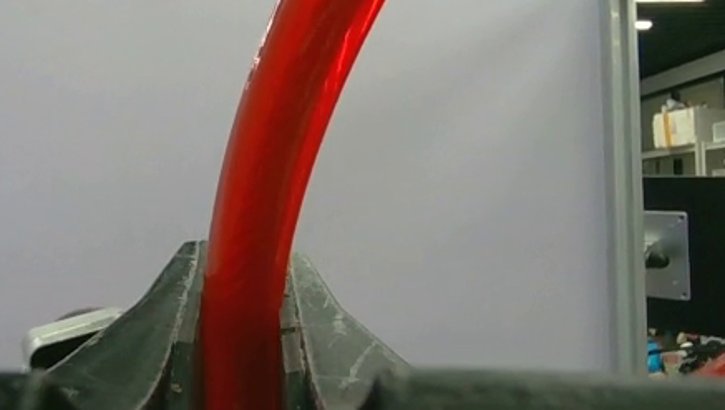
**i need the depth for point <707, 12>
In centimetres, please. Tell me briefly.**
Seen from the camera, point <707, 12> lies at a depth of 529.5 centimeters.

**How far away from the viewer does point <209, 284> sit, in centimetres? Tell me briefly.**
The distance between the lens and point <209, 284> is 10.3 centimeters.

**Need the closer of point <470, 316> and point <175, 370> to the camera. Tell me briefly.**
Out of point <470, 316> and point <175, 370>, closest to the camera is point <175, 370>.

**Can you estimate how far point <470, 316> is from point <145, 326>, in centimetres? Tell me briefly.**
The direct distance between point <145, 326> and point <470, 316> works out to 78.7 centimeters.

